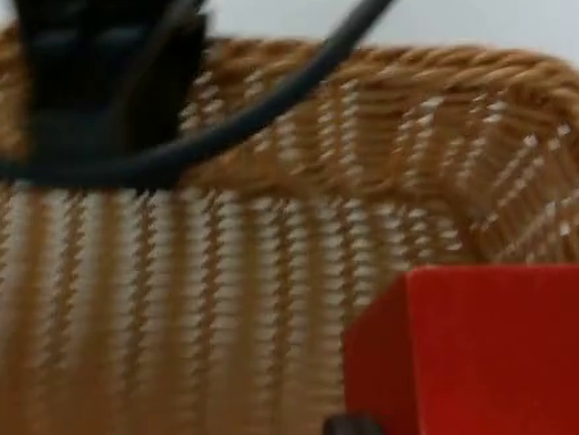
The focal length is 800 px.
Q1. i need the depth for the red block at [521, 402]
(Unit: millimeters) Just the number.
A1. 97

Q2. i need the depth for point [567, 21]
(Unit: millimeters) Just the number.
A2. 488

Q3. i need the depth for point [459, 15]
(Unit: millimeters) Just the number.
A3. 480

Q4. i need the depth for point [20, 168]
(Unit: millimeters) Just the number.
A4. 196

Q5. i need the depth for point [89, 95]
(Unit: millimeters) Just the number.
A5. 208

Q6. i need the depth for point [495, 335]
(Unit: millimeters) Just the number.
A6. 100

